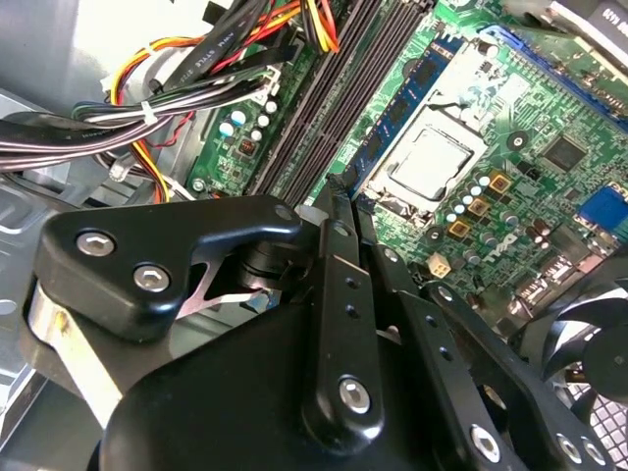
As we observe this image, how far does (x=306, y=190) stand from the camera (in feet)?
0.77

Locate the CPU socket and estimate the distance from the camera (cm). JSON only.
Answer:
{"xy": [432, 162], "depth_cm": 22.3}

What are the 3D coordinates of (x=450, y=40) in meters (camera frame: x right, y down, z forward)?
(0.058, -0.081, 0.162)

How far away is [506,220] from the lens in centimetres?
24.1

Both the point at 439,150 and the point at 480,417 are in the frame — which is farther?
the point at 439,150

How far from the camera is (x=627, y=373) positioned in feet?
0.57

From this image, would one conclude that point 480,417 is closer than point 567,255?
Yes

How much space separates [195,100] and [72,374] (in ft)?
0.36

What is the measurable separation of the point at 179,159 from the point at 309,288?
0.558ft

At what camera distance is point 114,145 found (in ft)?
0.52

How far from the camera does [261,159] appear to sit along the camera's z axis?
8.76 inches

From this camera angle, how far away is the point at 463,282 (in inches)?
10.98

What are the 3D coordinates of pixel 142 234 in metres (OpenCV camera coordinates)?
(-0.035, 0.000, 0.080)

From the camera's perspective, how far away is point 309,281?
100mm

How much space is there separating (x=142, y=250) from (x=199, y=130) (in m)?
0.17

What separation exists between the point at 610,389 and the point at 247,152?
216 millimetres

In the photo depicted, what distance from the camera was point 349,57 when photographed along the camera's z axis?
0.637 ft

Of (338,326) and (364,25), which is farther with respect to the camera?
(364,25)
